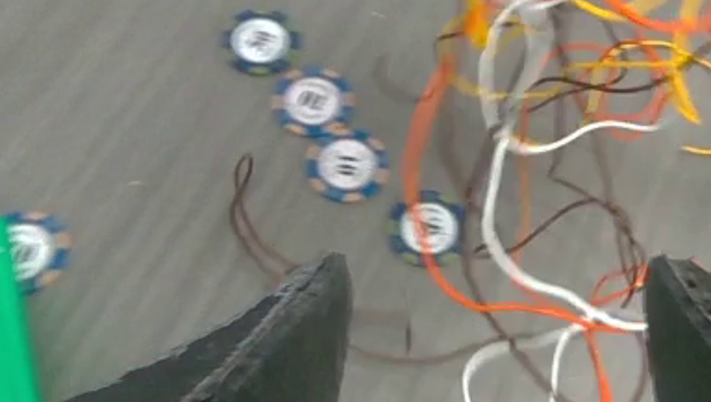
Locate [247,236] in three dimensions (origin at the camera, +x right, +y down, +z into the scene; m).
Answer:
(-0.050, 0.017, 0.408)

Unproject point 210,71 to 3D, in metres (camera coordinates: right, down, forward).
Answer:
(-0.073, -0.068, 0.440)

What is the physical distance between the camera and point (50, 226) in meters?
0.411

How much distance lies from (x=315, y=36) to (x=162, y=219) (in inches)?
4.93

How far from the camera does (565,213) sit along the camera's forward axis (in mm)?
407

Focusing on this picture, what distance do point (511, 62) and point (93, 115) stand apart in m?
0.217

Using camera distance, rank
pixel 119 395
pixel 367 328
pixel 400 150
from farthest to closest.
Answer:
1. pixel 400 150
2. pixel 367 328
3. pixel 119 395

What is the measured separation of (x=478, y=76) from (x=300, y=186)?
0.371ft

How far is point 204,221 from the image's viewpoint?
1.349 feet

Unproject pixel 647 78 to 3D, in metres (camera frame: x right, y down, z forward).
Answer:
(0.166, -0.070, 0.434)

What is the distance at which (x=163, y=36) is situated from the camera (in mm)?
447

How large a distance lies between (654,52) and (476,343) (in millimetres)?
200

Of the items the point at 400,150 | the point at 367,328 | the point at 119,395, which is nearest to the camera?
the point at 119,395

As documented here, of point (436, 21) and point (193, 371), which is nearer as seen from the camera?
point (193, 371)

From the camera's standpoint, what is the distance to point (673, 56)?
1.440 ft

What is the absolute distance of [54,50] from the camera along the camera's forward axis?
1.460 feet

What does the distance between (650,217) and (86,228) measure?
279mm

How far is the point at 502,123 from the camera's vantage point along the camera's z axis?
42.5cm

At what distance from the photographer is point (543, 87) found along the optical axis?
433mm

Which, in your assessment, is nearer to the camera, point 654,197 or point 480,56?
point 654,197

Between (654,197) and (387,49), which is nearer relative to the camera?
(654,197)

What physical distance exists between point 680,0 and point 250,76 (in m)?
0.254

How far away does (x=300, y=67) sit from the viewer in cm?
43.9
